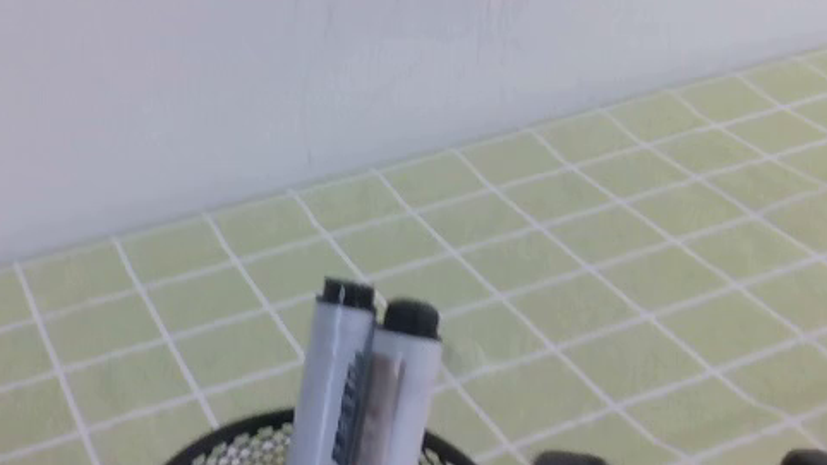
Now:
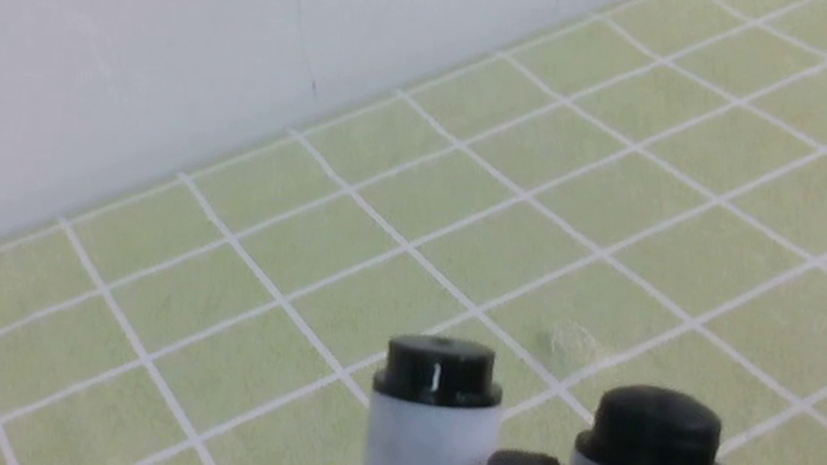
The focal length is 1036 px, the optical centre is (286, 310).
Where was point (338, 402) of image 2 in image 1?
[302, 378]
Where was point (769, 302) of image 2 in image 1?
[608, 340]
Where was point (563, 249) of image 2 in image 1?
[474, 291]
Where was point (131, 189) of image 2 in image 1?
[165, 220]
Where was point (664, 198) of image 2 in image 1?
[552, 264]
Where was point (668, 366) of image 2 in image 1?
[531, 374]
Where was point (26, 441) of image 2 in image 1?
[80, 385]
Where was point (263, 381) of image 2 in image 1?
[250, 360]
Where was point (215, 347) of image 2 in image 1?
[218, 335]
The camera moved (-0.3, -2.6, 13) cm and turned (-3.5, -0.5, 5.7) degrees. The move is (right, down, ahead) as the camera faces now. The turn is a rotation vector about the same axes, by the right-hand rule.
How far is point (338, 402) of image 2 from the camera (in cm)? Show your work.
Same point in image 1: (302, 378)
Lens distortion: small
Without the rotation = (302, 378) rotated by (3.5, 0.5, -5.7) degrees = (315, 312)
Shift in y = 312 − 402 = -90 px
Pixels from centre = 312 − 310 = 2 px
Depth = (focal length × move down − pixels from centre × move ahead) / shift = (1036 × (-2.6) − 2 × 13) / (-90) = (-2693.6 − 26) / (-90) = -2719.6 / (-90) = 30.2 cm
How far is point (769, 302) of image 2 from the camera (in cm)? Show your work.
Same point in image 1: (608, 340)
Lens distortion: small
Without the rotation = (608, 340) rotated by (3.5, 0.5, -5.7) degrees = (617, 244)
Shift in x = 617 − 769 = -152 px
Pixels from centre = 617 − 286 = 331 px
Depth = (focal length × move right − pixels from centre × move ahead) / shift = (1036 × (-0.3) − 331 × 13) / (-152) = (-310.8 − 4303) / (-152) = -4613.8 / (-152) = 30.4 cm
